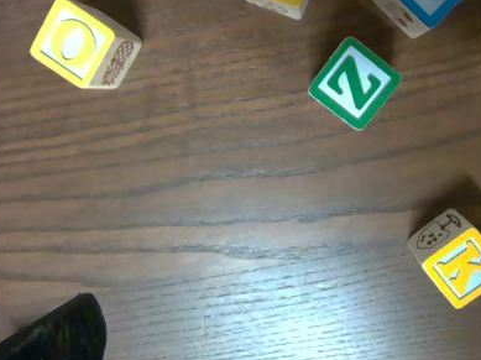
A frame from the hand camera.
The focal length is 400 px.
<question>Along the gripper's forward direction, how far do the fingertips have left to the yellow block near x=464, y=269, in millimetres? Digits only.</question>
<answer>79</answer>
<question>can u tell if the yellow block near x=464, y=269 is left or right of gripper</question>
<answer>right</answer>
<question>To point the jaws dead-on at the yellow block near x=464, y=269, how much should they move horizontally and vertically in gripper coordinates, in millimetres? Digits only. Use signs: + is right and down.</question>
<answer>79, 48</answer>
